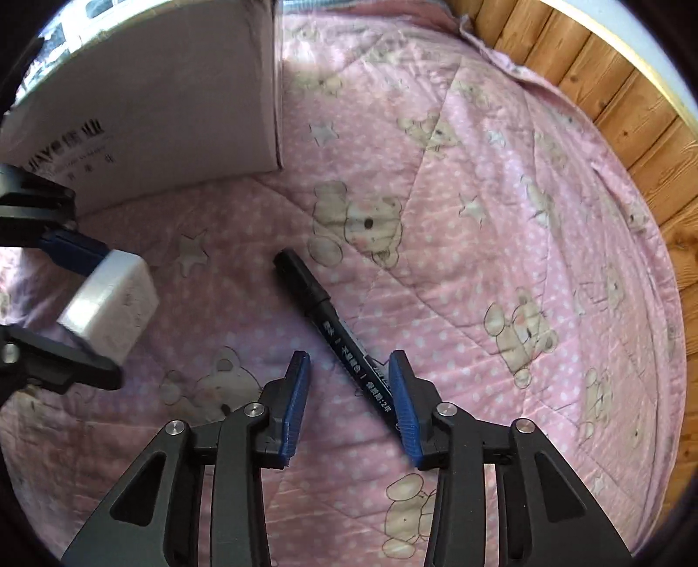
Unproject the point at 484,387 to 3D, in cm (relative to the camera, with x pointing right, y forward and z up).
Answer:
(7.8, 13.0, -5.6)

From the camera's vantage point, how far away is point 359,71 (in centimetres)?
22.8

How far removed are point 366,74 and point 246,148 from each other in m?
0.195

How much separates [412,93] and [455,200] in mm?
150

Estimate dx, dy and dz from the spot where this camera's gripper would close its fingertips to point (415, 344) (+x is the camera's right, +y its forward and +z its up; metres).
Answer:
(0.035, 0.006, 0.007)

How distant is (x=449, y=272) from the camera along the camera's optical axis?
0.151 meters

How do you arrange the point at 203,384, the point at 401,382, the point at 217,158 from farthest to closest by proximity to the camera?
the point at 217,158 → the point at 203,384 → the point at 401,382

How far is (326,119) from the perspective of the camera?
188 mm

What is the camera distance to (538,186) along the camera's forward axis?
194 mm

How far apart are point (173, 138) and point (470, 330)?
199 mm

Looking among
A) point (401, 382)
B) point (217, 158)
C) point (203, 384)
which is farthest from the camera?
point (217, 158)

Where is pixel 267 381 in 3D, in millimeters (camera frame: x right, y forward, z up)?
(-38, 120, -44)

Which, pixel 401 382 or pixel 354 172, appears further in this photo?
pixel 354 172

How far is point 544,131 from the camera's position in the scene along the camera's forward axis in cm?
23.2

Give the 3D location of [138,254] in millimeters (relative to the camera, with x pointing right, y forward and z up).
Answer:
(-130, 131, 21)

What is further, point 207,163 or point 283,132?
point 283,132

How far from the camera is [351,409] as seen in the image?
0.120 meters

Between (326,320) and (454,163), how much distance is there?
0.163 meters

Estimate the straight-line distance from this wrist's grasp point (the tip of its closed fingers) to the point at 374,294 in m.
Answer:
0.038

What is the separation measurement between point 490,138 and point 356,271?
207 mm

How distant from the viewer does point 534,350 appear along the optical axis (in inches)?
5.53

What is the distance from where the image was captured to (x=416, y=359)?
0.132 metres

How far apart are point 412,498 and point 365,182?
0.625 ft

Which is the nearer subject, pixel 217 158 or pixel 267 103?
pixel 267 103

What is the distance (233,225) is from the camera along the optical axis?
0.478 feet

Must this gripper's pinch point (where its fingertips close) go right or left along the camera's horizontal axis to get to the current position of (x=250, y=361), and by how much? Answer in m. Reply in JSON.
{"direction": "left", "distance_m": 0.048}

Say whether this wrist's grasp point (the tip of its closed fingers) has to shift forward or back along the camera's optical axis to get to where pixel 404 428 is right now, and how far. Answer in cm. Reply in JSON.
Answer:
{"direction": "back", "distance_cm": 4.9}
